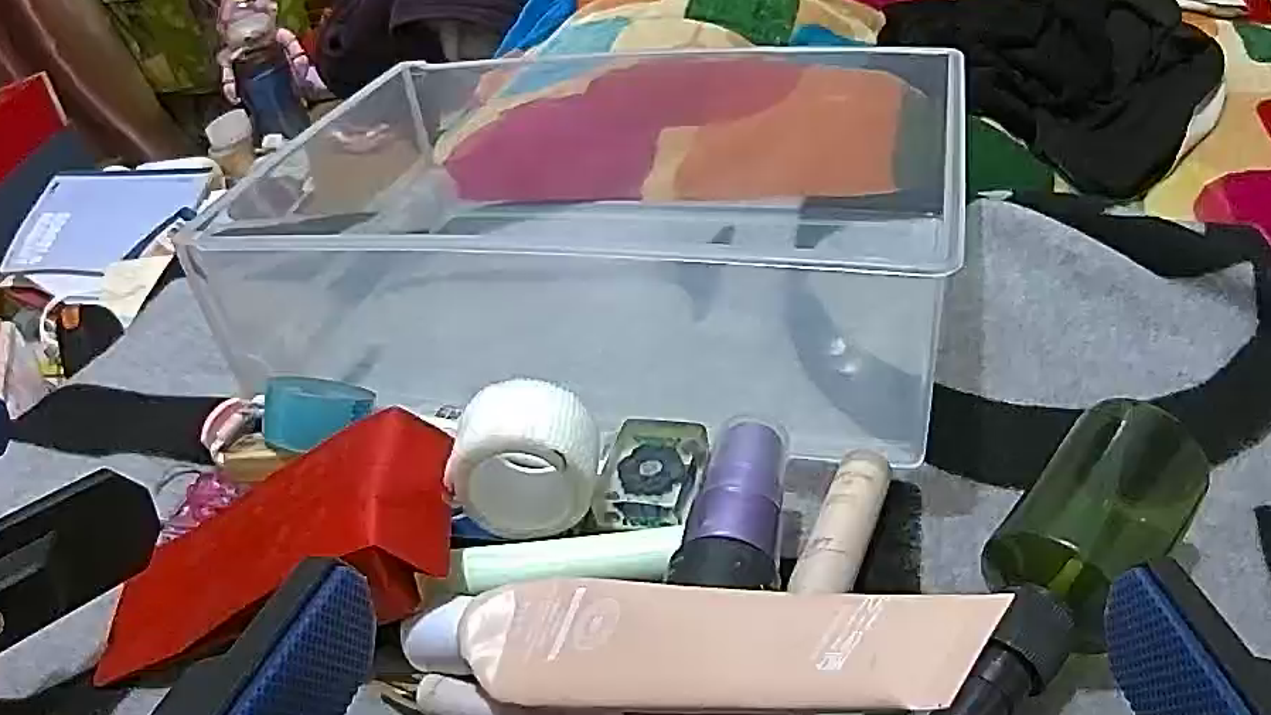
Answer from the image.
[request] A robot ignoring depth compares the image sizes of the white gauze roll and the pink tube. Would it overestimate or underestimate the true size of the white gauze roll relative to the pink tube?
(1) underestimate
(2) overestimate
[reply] 1
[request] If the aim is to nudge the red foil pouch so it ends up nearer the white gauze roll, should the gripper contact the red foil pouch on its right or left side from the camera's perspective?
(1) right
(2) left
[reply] 2
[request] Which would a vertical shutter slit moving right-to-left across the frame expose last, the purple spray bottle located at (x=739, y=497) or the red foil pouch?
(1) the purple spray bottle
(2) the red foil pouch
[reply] 2
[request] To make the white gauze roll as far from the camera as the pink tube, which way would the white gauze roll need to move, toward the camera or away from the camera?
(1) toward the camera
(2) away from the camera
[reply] 1
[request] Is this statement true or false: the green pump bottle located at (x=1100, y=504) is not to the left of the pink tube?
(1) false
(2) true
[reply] 2
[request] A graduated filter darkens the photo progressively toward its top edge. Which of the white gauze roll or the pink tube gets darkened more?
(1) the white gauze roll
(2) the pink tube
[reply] 1
